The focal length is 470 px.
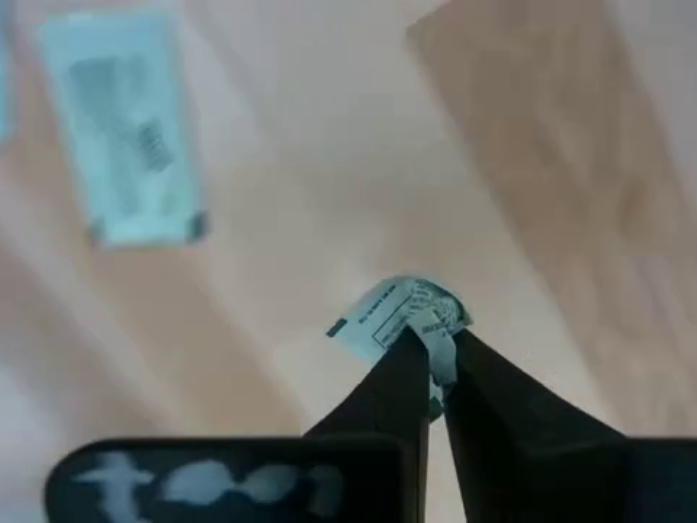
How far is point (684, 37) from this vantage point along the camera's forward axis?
10.9 cm

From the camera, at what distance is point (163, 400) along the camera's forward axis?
0.17m

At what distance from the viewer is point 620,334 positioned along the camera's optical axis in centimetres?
13.4

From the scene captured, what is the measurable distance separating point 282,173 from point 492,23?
0.07 m

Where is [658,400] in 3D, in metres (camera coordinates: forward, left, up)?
(0.139, -0.098, -0.044)

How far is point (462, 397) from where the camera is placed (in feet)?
0.26

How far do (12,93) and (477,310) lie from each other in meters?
0.15

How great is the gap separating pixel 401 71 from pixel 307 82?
0.03 m

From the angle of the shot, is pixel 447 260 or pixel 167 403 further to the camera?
pixel 167 403

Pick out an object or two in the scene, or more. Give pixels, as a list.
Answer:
- held packet [401,315]

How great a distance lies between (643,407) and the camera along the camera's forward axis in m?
0.14

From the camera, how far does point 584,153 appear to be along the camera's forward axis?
0.12 metres

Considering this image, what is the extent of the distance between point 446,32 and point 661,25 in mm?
54

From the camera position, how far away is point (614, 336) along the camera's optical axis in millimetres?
135

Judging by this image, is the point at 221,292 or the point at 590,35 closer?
the point at 590,35

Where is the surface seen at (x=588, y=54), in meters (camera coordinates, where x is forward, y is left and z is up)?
(0.114, -0.061, 0.053)

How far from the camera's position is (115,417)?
17.2 cm

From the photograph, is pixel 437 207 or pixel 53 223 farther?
pixel 53 223
